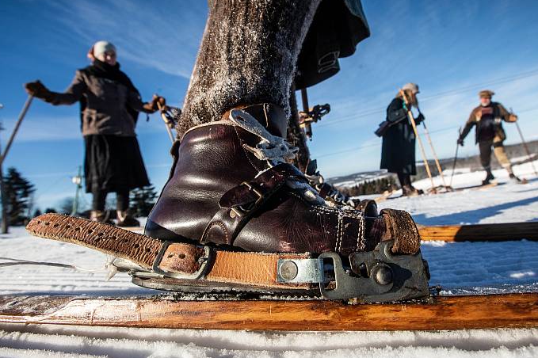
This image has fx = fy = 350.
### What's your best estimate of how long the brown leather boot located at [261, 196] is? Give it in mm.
286 mm

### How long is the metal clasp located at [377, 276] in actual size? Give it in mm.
98 mm

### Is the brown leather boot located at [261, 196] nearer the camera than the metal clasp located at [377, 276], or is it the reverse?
the metal clasp

